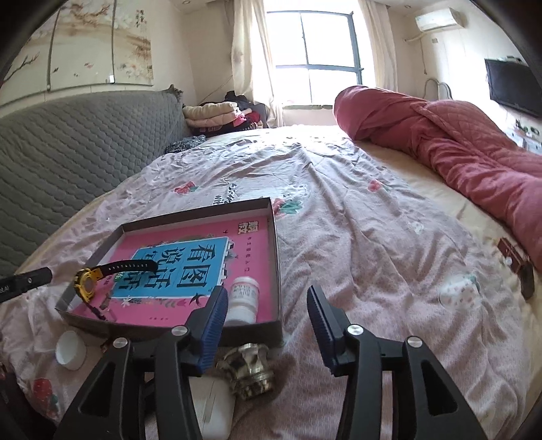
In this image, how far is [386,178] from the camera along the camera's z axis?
17.36 inches

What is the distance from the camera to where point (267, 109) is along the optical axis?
2.298 metres

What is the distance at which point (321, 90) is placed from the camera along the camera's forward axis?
107.93 inches

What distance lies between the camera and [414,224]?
0.263 meters

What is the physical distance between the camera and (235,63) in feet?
6.309

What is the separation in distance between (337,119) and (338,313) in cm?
108.4

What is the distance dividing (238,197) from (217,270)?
235mm

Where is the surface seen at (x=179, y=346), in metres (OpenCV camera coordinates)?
(-0.035, 0.042, 0.067)

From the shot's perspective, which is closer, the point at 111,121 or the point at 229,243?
the point at 229,243

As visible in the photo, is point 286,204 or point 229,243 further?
point 286,204

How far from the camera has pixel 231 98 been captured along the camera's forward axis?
217.9 centimetres

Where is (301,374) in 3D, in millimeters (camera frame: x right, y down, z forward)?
(24, 100, 126)

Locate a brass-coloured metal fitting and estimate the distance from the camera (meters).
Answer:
(249,369), 0.117 meters

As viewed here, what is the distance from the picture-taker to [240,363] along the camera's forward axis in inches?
4.70

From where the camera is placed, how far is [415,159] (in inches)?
24.23

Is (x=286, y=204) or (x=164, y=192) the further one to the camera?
(x=164, y=192)

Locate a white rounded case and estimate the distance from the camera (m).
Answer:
[212,410], 0.103 m

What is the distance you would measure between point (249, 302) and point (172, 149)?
56.07 inches

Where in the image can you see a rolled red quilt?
[457,152]

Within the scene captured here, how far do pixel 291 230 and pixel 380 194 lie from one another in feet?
0.679
